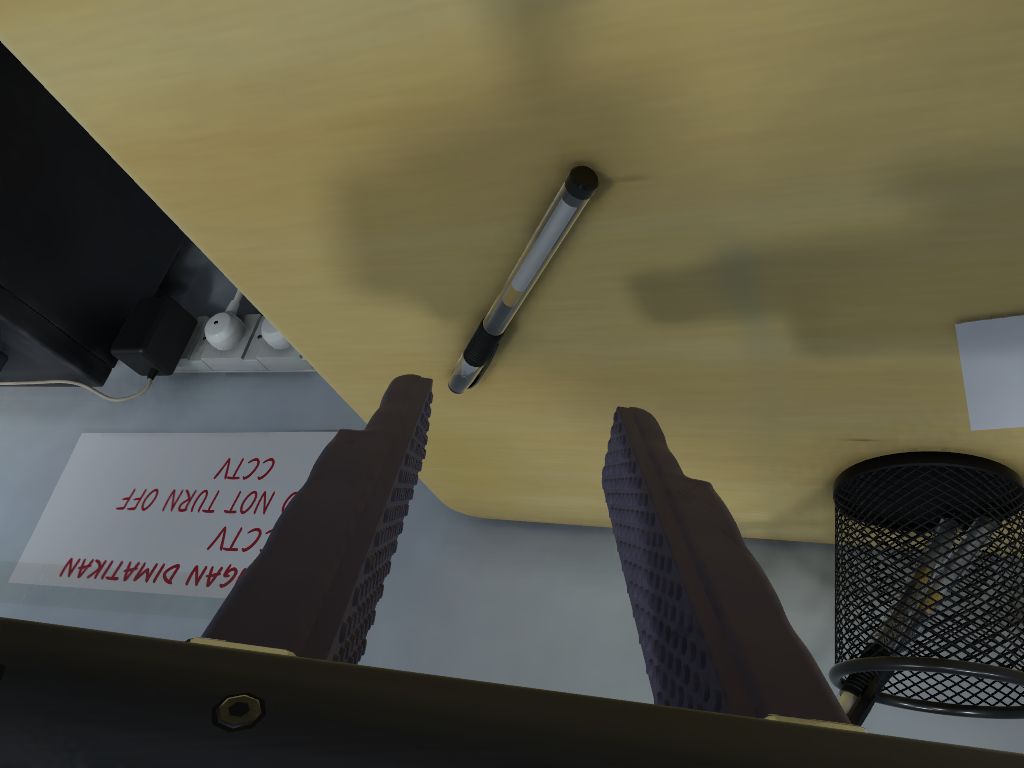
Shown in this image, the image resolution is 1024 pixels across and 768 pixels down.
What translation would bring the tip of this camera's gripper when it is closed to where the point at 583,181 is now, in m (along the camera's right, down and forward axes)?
(0.019, -0.074, 0.011)

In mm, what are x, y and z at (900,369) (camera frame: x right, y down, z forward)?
(149, -6, 280)

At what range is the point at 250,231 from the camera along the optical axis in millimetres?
284

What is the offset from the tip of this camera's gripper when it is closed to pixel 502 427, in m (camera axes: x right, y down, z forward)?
(-0.007, 0.010, 0.182)

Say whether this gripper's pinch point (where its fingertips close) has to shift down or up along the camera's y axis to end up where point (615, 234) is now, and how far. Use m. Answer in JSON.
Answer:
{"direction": "up", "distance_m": 0.064}

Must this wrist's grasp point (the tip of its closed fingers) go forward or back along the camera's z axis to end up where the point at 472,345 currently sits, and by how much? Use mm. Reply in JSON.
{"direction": "forward", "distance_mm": 101}

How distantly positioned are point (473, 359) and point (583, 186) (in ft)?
0.373

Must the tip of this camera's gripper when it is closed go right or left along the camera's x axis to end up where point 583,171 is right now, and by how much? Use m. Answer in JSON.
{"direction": "right", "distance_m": 0.020}

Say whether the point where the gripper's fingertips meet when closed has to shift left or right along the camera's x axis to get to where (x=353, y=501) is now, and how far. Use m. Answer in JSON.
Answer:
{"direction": "left", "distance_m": 0.030}

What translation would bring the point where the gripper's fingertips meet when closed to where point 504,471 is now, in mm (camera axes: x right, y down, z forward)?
(-7, 40, 233)

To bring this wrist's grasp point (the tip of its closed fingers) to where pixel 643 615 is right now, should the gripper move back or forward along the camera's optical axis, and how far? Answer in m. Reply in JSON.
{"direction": "back", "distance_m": 0.066}

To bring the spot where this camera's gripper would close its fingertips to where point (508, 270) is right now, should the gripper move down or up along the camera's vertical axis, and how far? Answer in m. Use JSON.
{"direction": "up", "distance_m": 0.056}

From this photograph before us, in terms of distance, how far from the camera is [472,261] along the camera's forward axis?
27.4cm

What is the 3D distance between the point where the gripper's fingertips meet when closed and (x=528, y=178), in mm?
82

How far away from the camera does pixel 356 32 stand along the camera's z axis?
19.8cm

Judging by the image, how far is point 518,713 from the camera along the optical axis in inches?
2.84

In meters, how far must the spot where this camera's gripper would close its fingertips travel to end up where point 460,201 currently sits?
0.087

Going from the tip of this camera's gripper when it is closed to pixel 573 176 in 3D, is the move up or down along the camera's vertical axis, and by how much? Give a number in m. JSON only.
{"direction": "up", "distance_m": 0.076}
